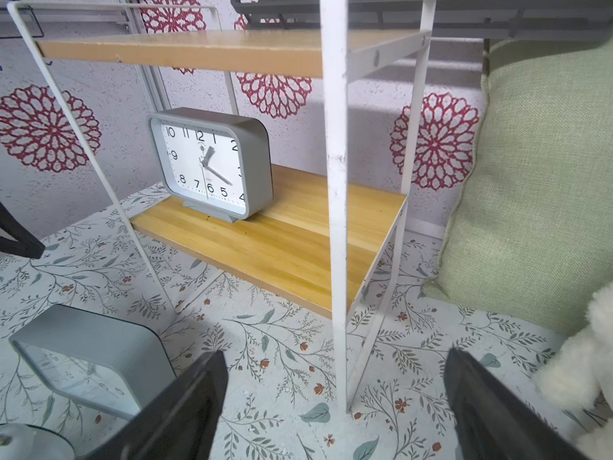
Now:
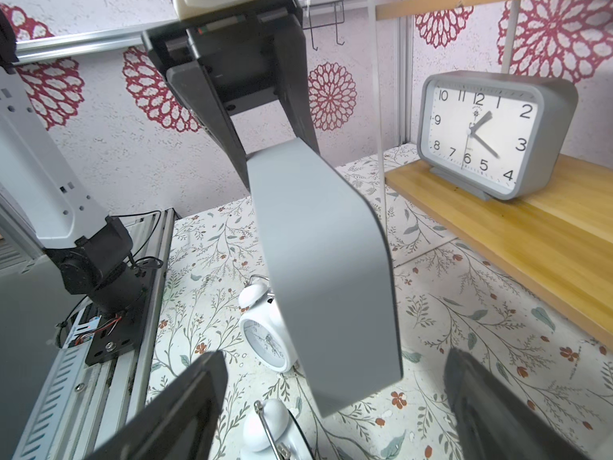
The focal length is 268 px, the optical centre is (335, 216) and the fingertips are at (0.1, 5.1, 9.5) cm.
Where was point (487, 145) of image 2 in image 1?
[220, 175]
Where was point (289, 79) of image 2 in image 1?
out of view
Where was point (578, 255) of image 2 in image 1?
[295, 249]
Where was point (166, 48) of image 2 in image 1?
out of view
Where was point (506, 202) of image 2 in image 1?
[248, 220]
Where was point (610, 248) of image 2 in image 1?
[313, 236]
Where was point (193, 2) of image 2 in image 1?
out of view
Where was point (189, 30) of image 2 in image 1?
out of view
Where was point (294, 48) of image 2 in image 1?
out of view
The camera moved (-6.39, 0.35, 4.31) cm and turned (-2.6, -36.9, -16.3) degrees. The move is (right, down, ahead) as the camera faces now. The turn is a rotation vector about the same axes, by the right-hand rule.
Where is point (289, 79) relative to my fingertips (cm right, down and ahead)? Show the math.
Match in image 1: out of view, so can't triangulate
Depth ≈ 17.0 cm
Right of the camera ≈ -2.9 cm
Down from the camera ≈ -8.1 cm
From the fingertips = (right, down, depth) - fingertips = (-2.9, -8.1, 17.0) - (0.1, 5.1, 9.5) = (-3.0, -13.2, 7.5) cm
Between the fingers? no
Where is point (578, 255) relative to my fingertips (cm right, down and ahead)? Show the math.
Match in image 1: (295, 249)
Lens distortion: small
Without the rotation = (295, 249) rotated by (2.6, 36.9, 16.3) degrees = (470, 253)
Disparity in x = 470 - 578 = -108 px
Pixels from centre = 470 - 335 = 135 px
Depth = (focal length · move right - pixels from centre · move ahead) / disparity = (268 · (-6.39) - 135 · 4.31) / (-108) = (-1712.52 - 581.85) / (-108) = -2294.37 / (-108) = 21.2 cm
Right of the camera ≈ 19.3 cm
Down from the camera ≈ 2.9 cm
From the fingertips = (right, down, depth) - fingertips = (19.3, 2.9, 21.2) - (0.1, 5.1, 9.5) = (19.2, -2.2, 11.7) cm
Between the fingers? no
